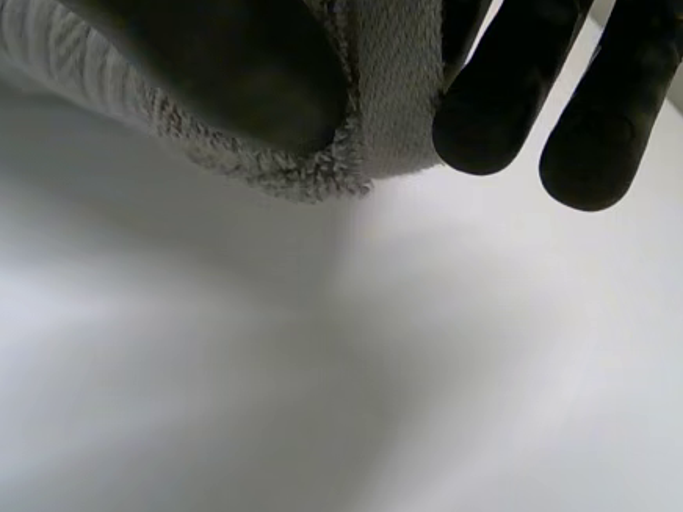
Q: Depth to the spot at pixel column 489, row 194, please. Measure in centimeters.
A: 35.9 centimeters.
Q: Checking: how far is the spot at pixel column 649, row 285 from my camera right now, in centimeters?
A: 38.1 centimeters.
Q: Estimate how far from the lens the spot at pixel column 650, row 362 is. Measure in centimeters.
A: 34.0 centimeters.
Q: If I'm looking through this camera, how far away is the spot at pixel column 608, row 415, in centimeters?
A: 30.4 centimeters.
